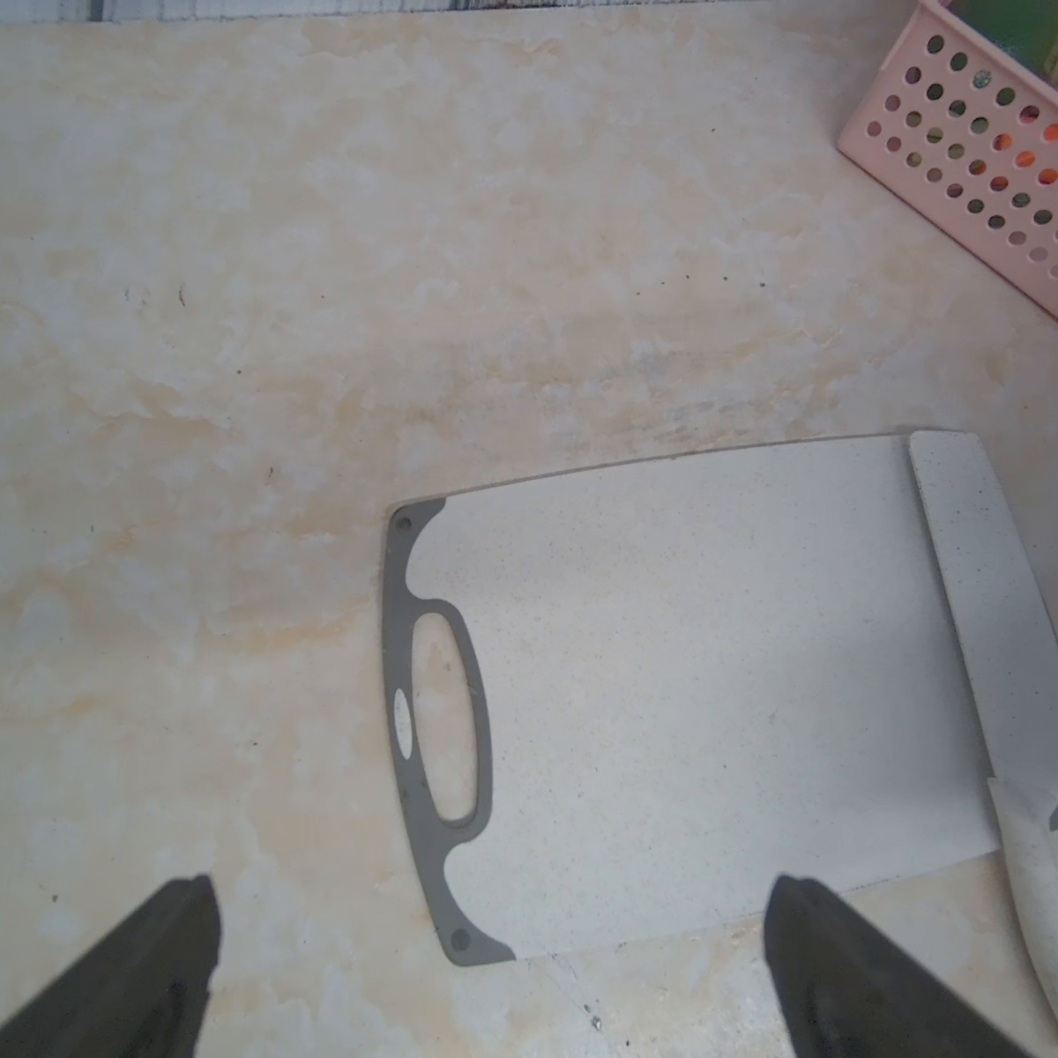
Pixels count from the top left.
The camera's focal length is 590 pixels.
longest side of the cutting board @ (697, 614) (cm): 29
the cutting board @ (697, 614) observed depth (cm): 29
